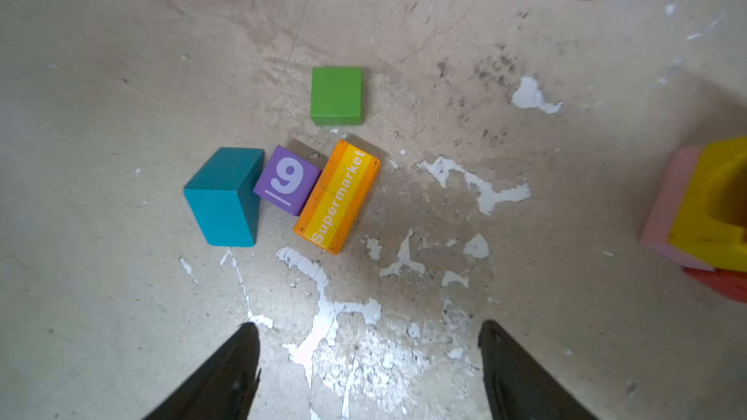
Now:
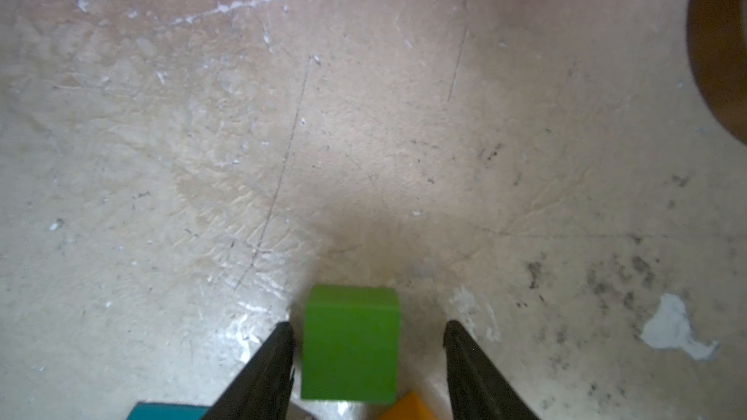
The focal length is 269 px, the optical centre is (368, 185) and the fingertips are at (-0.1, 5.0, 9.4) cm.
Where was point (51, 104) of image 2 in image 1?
[186, 0]
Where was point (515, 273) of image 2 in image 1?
[431, 68]
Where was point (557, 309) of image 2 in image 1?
[457, 87]
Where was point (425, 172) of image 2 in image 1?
[376, 19]
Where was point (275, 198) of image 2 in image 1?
[297, 37]
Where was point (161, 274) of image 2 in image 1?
[236, 79]
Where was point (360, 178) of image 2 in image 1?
[341, 24]
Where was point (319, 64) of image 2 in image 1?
out of view
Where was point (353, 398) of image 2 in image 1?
[339, 115]
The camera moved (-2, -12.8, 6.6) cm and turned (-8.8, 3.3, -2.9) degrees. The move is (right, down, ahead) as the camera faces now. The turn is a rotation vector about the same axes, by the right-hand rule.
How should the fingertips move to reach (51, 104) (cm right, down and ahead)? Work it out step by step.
In image 1: (186, 0)
Lens distortion: small, but non-square pixels can throw off triangulation
Depth by eye ~ 9.3 cm
Right of the camera ~ -11.0 cm
Down from the camera ~ -2.6 cm
From the fingertips = (right, down, depth) - fingertips = (-11.0, -2.6, 9.3) - (-0.1, 5.0, 9.4) = (-10.9, -7.6, -0.1) cm
Between the fingers? no
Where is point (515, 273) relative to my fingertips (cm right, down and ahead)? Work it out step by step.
In image 1: (431, 68)
Lens distortion: small
Without the rotation = (431, 68) rotated by (8.8, -3.3, 2.9) degrees = (427, 20)
Parallax in y = 20 - 273 = -253 px
Pixels from centre = 20 - 185 = -165 px
Depth = (focal length * move down - pixels from centre * move ahead) / parallax = (269 * (-12.8) - (-165) * 6.6) / (-253) = (-3443.2 - (-1089)) / (-253) = -2354.2 / (-253) = 9.3 cm
Right of the camera = (x - centre x) * depth / focal length = (515 - 368) * 9.3 / 269 = 5.1 cm
Down from the camera = (y - centre y) * depth / focal length = (273 - 185) * 9.3 / 269 = 3.0 cm
From the fingertips = (right, down, depth) - fingertips = (5.1, 3.0, 9.3) - (-0.1, 5.0, 9.4) = (5.2, -2.0, -0.1) cm
Between the fingers? no
